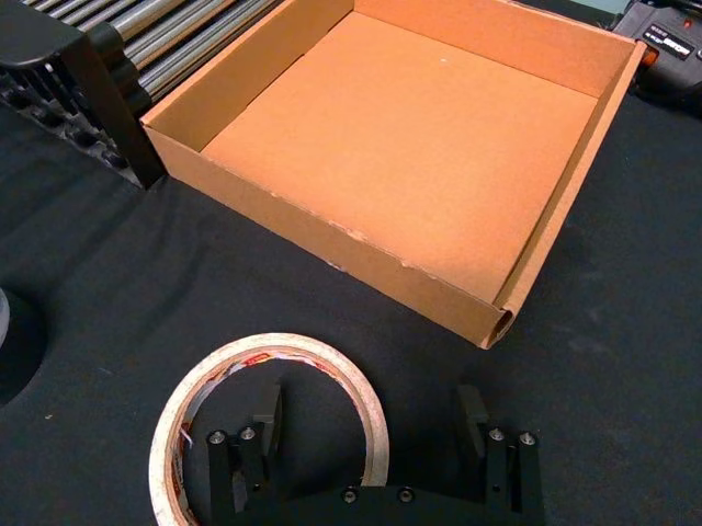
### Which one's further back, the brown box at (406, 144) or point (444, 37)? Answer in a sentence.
Point (444, 37) is the more distant one.

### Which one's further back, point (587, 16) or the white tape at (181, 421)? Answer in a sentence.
Point (587, 16) is the more distant one.

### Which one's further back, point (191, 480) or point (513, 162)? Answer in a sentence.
Point (513, 162) is the more distant one.

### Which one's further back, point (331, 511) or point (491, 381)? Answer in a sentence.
Point (491, 381) is the more distant one.

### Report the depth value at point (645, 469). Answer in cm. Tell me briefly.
16.9 cm, roughly.

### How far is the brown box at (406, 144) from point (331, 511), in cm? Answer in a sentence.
I get 20.3 cm.

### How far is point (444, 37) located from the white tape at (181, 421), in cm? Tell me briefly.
approx 29.3 cm

